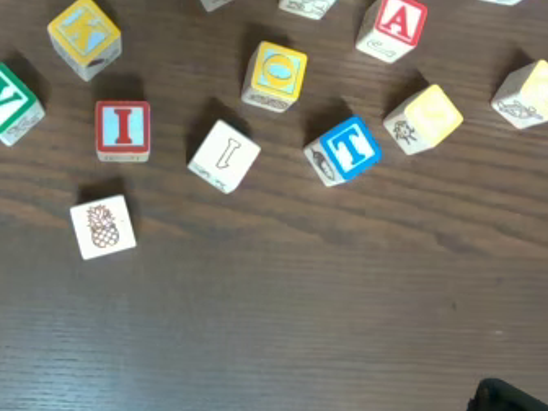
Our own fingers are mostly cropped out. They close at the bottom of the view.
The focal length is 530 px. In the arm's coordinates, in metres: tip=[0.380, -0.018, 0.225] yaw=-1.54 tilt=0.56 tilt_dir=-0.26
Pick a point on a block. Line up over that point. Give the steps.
Block: pixel (83, 31)
Where the gripper would land: (143, 307)
Error right in the image ≈ -0.037 m
Error up in the image ≈ 0.156 m
Image right, in the arm's axes = (cos(yaw), sin(yaw)) = (cos(-1.54), sin(-1.54)) = (0.031, -1.000)
Image up, in the arm's axes = (-sin(yaw), cos(yaw)) = (1.000, 0.031)
Move = error right · image right + error up · image up = -0.037 · (0.031, -1.000) + 0.156 · (1.000, 0.031) = (0.155, 0.042) m
Goal = tip + move = (0.380, -0.018) + (0.155, 0.042) = (0.535, 0.024) m
Length of the move = √(0.155² + 0.042²) = 0.161 m
Lined up already (within 0.02 m)? 0.161 ≥ 0.02, so no
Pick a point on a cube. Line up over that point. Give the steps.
Cube: pixel (424, 118)
Where the gripper would land: (143, 307)
Error right in the image ≈ 0.170 m
Error up in the image ≈ 0.118 m
Image right, in the arm's axes = (cos(yaw), sin(yaw)) = (cos(-1.54), sin(-1.54)) = (0.031, -1.000)
Image up, in the arm's axes = (-sin(yaw), cos(yaw)) = (1.000, 0.031)
Move = error right · image right + error up · image up = 0.170 · (0.031, -1.000) + 0.118 · (1.000, 0.031) = (0.123, -0.166) m
Goal = tip + move = (0.380, -0.018) + (0.123, -0.166) = (0.503, -0.184) m
Length of the move = √(0.123² + (-0.166)²) = 0.207 m
Lined up already (within 0.02 m)? 0.207 ≥ 0.02, so no
